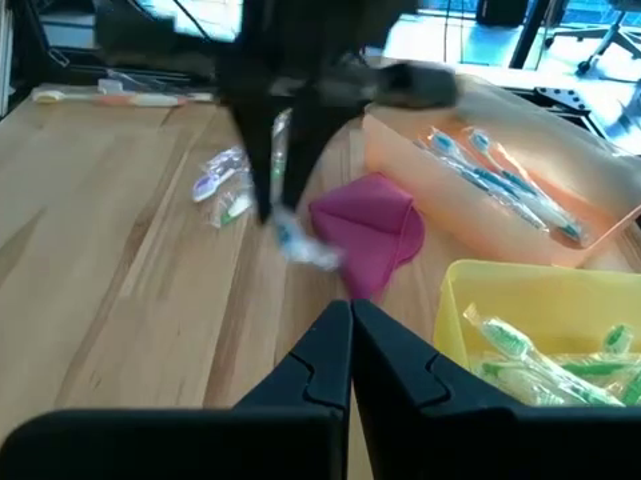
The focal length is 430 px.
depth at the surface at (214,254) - 380 mm
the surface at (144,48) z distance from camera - 186 mm
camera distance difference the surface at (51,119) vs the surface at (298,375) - 442 mm
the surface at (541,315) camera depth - 326 mm
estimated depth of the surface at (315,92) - 206 mm
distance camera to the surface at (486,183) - 445 mm
